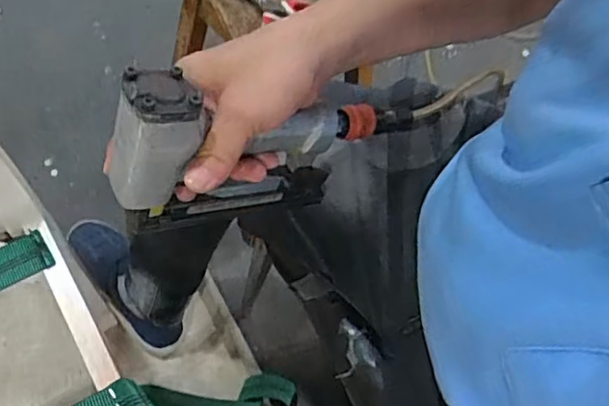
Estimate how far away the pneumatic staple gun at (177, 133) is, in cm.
45.2
